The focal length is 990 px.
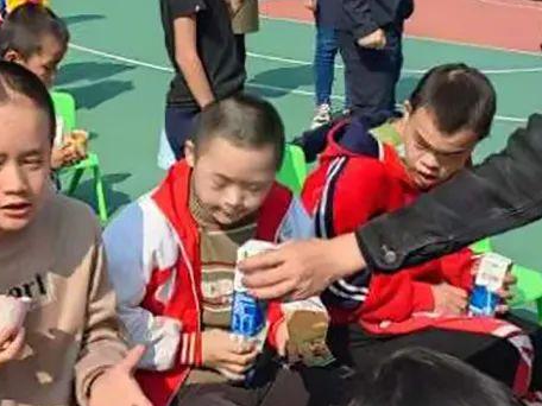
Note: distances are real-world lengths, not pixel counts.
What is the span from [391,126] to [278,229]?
0.66 meters

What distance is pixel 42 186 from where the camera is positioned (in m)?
2.25

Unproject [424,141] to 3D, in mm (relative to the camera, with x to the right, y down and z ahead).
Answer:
(465, -187, 3042)

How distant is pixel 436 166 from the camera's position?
3.08 metres

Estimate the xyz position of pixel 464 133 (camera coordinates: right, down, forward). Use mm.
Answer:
(575, -210, 3002)

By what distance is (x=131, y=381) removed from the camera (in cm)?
220

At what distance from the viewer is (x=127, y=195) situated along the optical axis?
5.62 m

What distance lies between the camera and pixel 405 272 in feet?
10.4

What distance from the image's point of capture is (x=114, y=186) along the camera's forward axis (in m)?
5.76

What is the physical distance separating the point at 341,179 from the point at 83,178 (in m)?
2.98

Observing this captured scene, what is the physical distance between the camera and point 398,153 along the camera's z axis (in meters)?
3.15

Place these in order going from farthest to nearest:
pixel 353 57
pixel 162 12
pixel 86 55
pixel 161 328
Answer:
pixel 86 55
pixel 353 57
pixel 162 12
pixel 161 328

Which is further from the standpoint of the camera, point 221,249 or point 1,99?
point 221,249

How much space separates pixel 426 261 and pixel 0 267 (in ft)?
3.15

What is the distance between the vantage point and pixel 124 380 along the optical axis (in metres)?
2.20

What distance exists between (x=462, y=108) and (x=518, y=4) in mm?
10933

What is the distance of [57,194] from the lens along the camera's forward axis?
2463 mm

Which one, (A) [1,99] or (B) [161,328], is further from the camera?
(B) [161,328]

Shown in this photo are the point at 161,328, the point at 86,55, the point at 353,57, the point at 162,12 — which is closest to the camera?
the point at 161,328

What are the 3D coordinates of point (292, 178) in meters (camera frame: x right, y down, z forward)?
(0.09, -0.11, 4.34)

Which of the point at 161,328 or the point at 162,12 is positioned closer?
the point at 161,328

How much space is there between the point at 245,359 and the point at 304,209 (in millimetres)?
724

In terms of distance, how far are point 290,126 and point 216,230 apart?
449 centimetres
